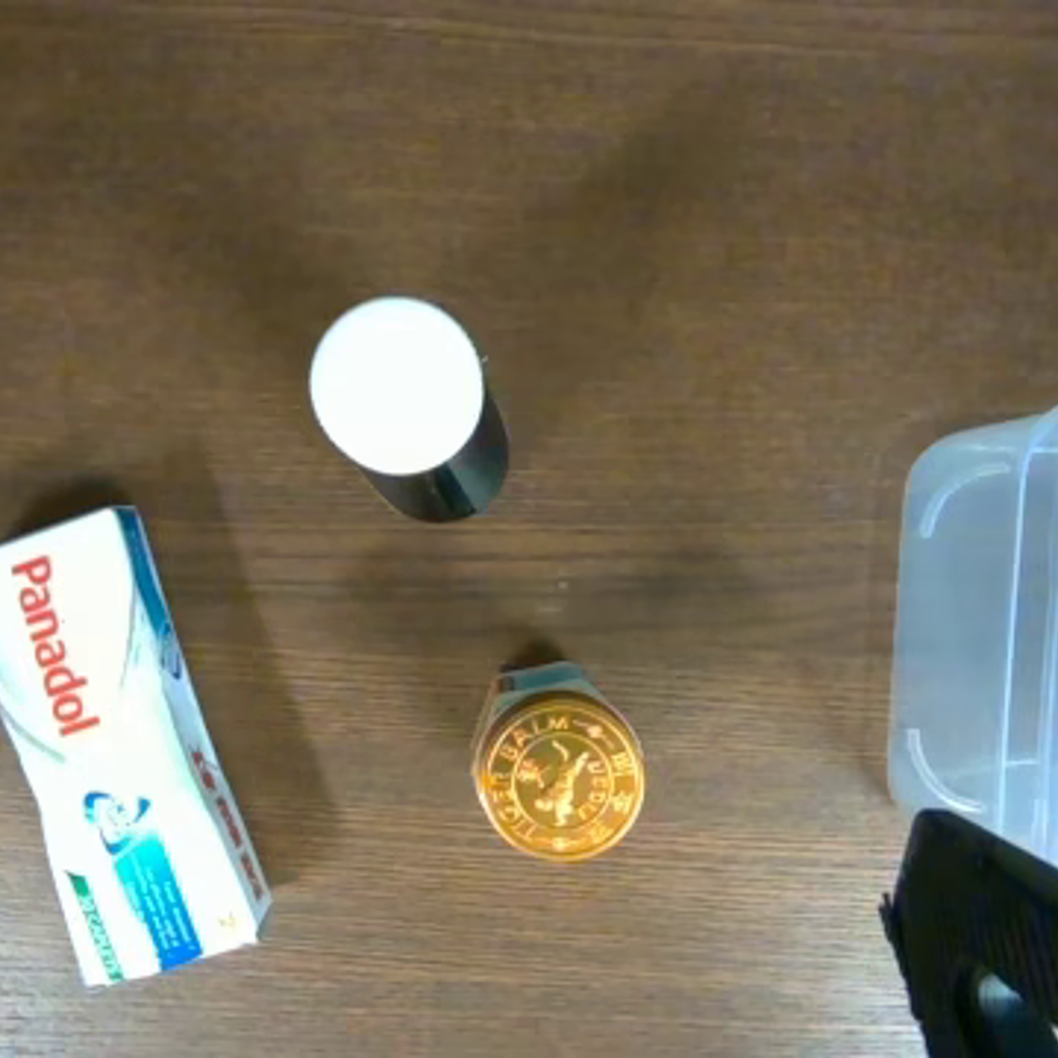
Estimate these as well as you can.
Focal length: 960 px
A string stretched from the white Panadol box @ (60,603) to the gold-lidded jar @ (553,747) would measure 13.2 cm.
The camera sees the gold-lidded jar @ (553,747) at a depth of 22.3 cm.
A gripper closing on the white cap @ (398,383) needs an opening of about 3.1 cm.
In this photo, of the white Panadol box @ (60,603) and the white cap @ (398,383), the one closer to the camera is the white cap.
